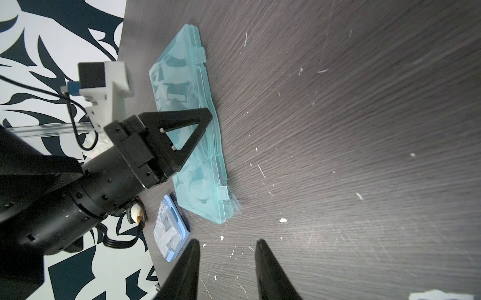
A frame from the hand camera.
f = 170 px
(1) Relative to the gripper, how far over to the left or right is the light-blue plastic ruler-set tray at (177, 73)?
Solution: left 3.4 in
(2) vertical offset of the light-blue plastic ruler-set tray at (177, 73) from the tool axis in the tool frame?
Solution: up 2.8 in
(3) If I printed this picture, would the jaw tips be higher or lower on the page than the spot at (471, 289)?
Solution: higher
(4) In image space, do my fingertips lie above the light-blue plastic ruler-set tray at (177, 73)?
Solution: no
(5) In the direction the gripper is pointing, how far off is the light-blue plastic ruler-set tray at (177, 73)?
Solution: 8.8 in
